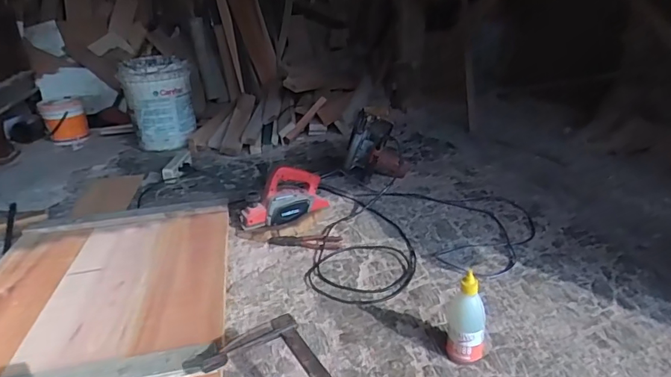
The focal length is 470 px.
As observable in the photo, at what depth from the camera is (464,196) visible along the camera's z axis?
150.6 cm

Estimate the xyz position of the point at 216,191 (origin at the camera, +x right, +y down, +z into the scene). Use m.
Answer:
(-0.414, 0.012, 1.624)

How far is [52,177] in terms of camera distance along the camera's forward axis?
184.8cm

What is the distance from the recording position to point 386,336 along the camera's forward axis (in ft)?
3.129

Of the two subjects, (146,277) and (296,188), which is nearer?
(146,277)

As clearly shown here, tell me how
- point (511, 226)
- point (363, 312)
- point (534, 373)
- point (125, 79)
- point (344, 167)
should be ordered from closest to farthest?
point (534, 373)
point (363, 312)
point (511, 226)
point (344, 167)
point (125, 79)

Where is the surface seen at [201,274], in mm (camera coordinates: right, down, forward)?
(-311, 199, 1084)

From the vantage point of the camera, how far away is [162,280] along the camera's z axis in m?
1.074

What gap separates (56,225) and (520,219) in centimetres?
135.8

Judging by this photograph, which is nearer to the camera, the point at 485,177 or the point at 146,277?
the point at 146,277

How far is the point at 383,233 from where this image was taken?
1.312m

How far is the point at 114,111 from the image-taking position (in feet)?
8.582

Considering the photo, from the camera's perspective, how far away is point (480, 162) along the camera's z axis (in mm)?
1698

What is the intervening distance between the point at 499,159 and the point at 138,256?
123.4cm

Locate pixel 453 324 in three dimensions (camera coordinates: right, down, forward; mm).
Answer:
(217, 251, 858)

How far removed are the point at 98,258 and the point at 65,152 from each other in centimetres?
115.6

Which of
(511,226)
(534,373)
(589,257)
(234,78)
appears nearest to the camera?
(534,373)

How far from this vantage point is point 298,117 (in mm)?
2006

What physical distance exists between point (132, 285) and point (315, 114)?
1.216 meters

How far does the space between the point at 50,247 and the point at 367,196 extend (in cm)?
92.3

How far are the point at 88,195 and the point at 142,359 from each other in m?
1.053

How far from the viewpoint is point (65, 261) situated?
3.899ft

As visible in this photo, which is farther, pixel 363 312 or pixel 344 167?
pixel 344 167
